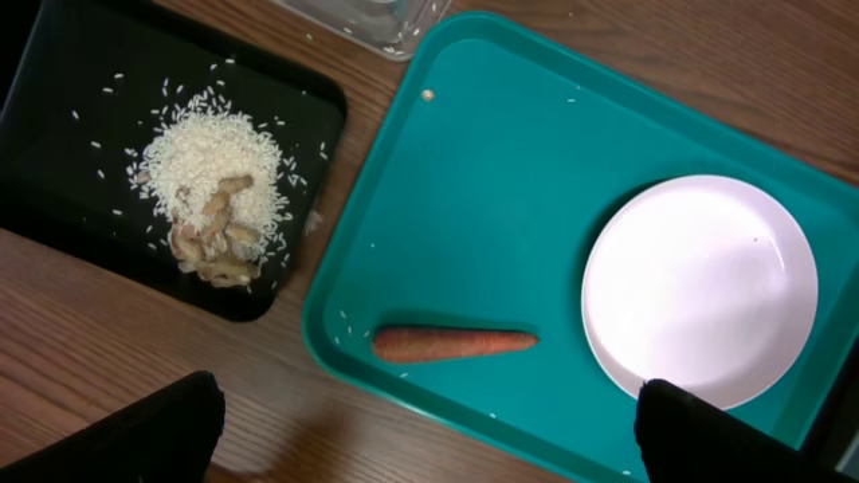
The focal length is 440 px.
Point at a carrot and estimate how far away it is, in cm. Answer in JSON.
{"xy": [404, 344], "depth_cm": 33.0}
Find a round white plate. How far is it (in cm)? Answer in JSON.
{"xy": [699, 287], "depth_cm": 35.3}
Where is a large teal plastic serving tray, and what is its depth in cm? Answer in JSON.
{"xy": [508, 161], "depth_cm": 34.5}
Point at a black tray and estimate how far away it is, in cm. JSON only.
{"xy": [99, 39], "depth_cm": 33.1}
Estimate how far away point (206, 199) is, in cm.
32.7
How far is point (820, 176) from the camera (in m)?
0.337
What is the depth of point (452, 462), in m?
0.362
